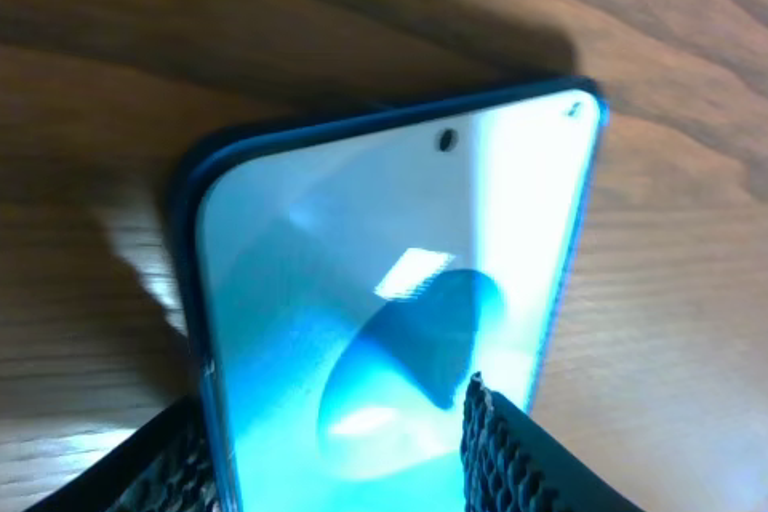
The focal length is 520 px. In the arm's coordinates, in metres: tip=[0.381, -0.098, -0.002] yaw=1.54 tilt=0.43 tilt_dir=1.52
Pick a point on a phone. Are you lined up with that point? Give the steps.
Phone: pixel (375, 228)
Where the gripper would land: (340, 419)
Error right in the picture ≈ 0.005 m
Error up in the picture ≈ 0.039 m
Picture right, in the arm's axes = (cos(yaw), sin(yaw)) = (cos(1.54), sin(1.54)) = (0.031, 1.000)
Picture up, in the arm's axes = (-sin(yaw), cos(yaw)) = (-1.000, 0.031)
Move = error right × picture right + error up × picture up = 0.005 × (0.031, 1.000) + 0.039 × (-1.000, 0.031) = (-0.039, 0.006) m
New position = tip + move = (0.381, -0.098) + (-0.039, 0.006) = (0.342, -0.092) m
Distance to move = √((-0.039)² + 0.006²) = 0.039 m
Lined up (within 0.02 m)? 0.039 ≥ 0.02, so no
